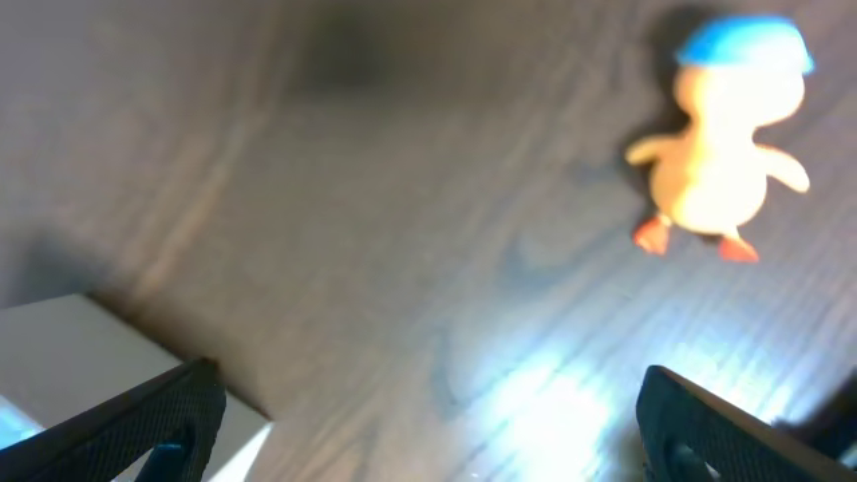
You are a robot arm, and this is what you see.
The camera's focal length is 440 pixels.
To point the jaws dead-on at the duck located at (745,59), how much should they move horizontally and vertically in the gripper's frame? Right 146 mm, up 64 mm.
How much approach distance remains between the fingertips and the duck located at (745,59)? About 143 mm.
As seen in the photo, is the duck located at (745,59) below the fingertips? No.
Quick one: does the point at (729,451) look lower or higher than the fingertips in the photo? Lower.
